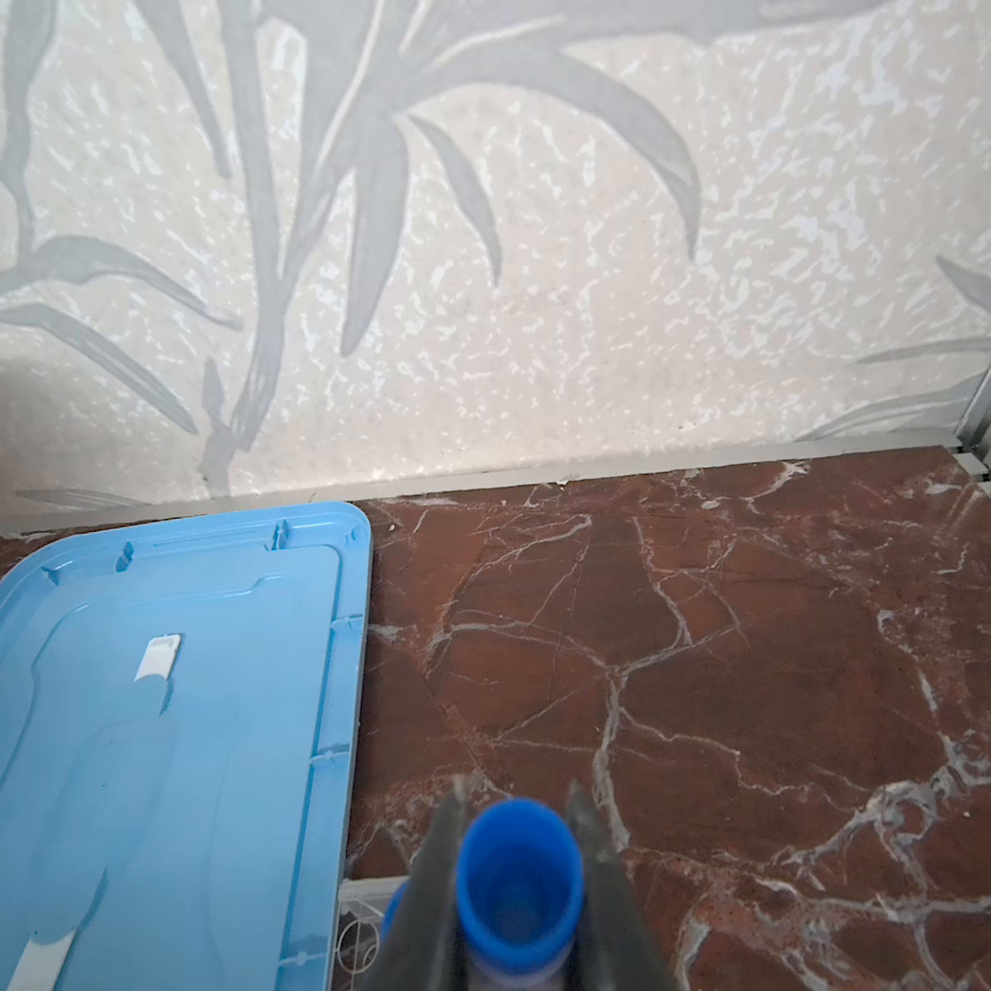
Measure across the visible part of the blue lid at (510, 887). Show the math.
True size ≈ 1.6 cm
Edge pixels: (456, 890), (583, 883)
Apparent size = √((583 - 456)² + (890 - 883)²) = 127 px
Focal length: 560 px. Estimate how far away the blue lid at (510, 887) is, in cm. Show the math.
Depth = focal length · true size / apparent size = 560 · 1.6 / 127 = 7.1 cm
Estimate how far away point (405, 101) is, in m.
0.302
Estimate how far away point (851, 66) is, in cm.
29.8
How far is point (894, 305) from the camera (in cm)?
38.1
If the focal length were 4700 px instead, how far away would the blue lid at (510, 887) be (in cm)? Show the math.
Depth = focal length · true size / apparent size = 4700 · 1.6 / 127 = 59.2 cm
